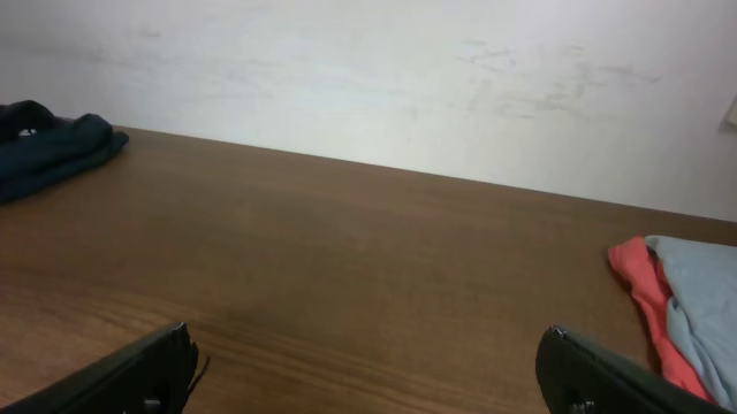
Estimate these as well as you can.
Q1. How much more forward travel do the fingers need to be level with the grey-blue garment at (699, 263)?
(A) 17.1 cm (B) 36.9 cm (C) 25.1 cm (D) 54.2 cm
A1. (C) 25.1 cm

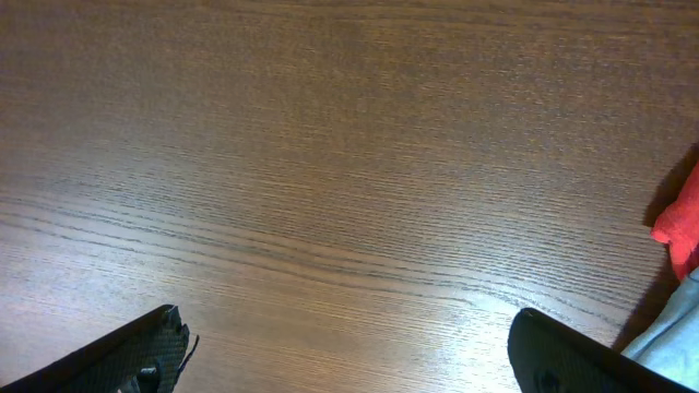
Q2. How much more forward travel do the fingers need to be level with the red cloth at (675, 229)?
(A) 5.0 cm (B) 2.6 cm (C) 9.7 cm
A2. (C) 9.7 cm

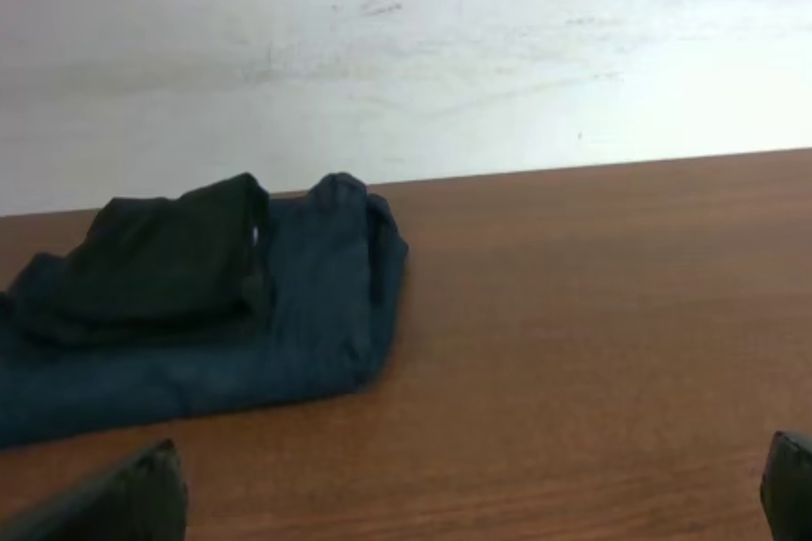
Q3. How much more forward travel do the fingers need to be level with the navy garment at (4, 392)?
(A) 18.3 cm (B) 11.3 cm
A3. (A) 18.3 cm

